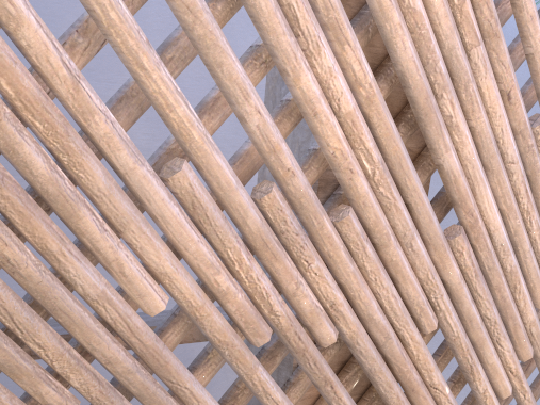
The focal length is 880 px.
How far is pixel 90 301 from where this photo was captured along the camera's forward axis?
3.26 feet

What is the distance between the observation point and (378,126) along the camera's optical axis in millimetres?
1228

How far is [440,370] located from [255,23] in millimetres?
694

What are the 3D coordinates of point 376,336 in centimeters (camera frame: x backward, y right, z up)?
(-130, 16, -19)

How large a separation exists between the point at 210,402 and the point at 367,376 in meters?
0.31

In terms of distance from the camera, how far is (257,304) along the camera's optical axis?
3.79 ft

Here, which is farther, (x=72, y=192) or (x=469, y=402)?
(x=469, y=402)

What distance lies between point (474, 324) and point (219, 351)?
516mm

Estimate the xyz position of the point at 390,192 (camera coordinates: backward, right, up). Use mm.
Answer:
(-1257, 165, 13)

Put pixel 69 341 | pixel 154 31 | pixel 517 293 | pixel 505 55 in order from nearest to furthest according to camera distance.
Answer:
pixel 69 341 < pixel 505 55 < pixel 517 293 < pixel 154 31

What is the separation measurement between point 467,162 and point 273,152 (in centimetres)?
38

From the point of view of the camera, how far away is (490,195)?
1405mm

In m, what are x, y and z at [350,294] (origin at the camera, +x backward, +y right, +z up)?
(-1.25, 0.11, -0.13)

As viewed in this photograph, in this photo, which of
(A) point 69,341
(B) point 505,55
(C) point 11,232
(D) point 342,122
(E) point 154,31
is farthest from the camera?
(E) point 154,31

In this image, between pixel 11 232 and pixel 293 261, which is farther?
pixel 293 261

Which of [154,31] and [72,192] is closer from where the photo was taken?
[72,192]

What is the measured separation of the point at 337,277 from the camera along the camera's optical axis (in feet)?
4.08

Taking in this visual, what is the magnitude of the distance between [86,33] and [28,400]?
0.40 m

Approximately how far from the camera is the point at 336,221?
3.99ft

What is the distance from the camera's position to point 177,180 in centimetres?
104

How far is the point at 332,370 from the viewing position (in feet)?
4.52

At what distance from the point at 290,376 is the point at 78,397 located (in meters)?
1.60

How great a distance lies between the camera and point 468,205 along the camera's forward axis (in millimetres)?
1374
